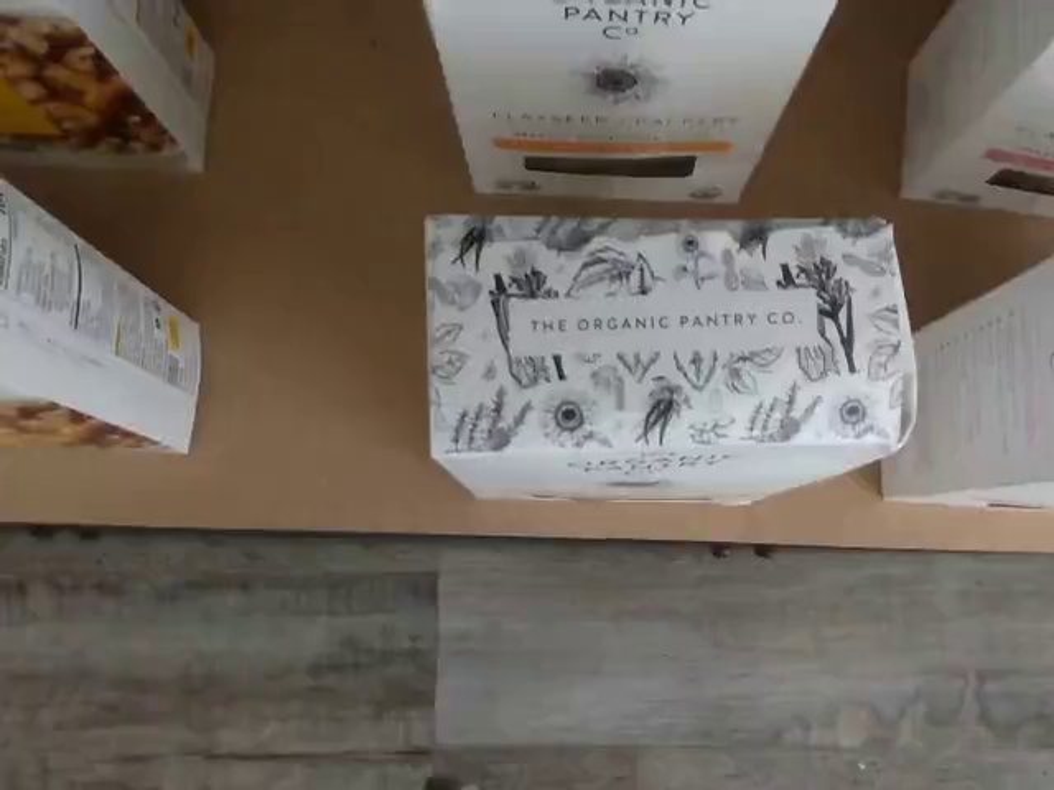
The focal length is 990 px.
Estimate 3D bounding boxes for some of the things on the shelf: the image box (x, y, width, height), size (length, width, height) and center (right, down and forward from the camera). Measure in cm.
white patterned cracker box: [427, 217, 487, 287]; [12.4, 6.4, 19.1]; [3.7, 0.4, 33.9] cm

